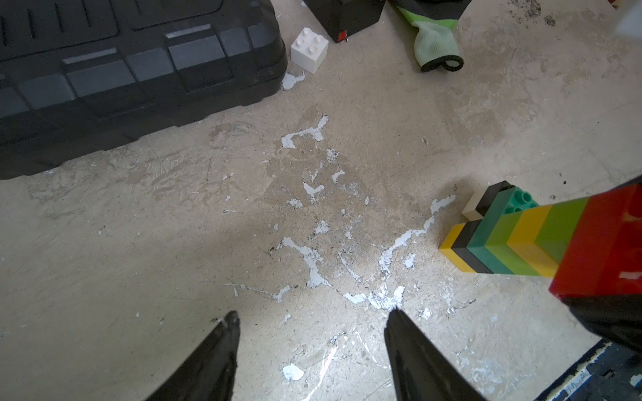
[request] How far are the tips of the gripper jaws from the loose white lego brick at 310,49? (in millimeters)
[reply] 251 mm
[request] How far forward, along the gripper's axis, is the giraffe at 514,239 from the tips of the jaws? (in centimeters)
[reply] 6.4 cm
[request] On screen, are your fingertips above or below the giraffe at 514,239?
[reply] Below
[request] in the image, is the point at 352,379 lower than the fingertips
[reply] Yes
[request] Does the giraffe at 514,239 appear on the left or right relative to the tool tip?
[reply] Right
